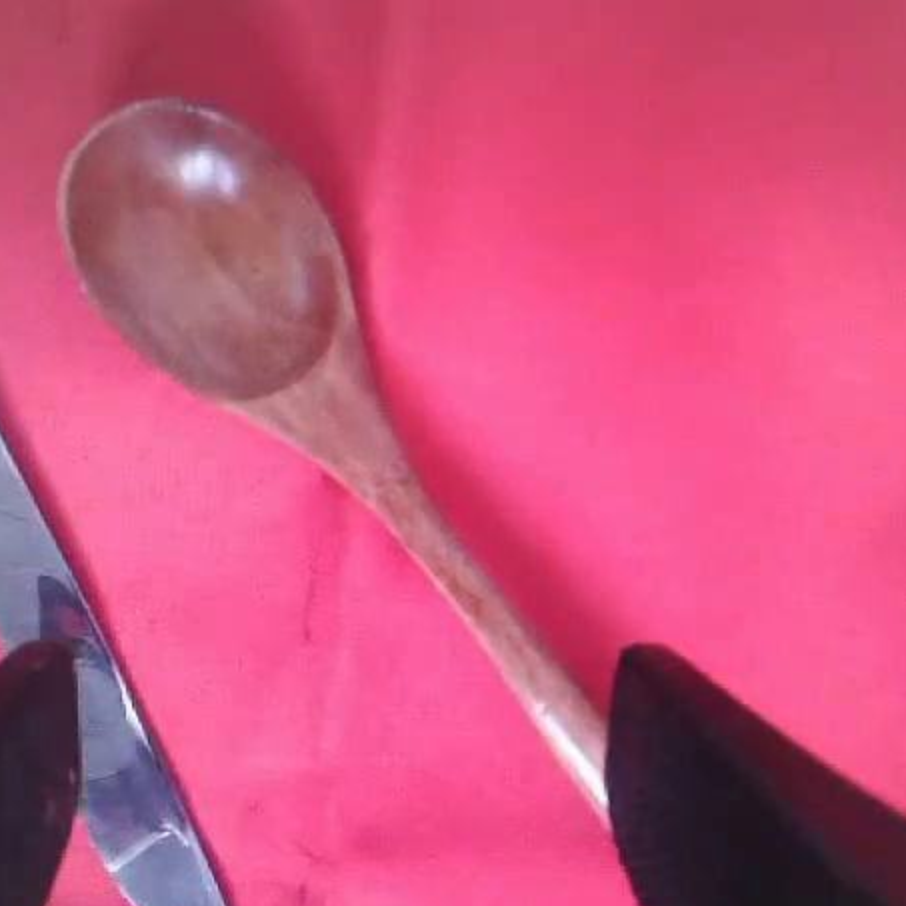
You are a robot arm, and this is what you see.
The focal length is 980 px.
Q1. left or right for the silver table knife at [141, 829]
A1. left

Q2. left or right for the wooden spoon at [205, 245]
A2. left

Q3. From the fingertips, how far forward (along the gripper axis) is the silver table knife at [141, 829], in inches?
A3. 1.2

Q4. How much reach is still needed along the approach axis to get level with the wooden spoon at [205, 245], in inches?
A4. 2.6

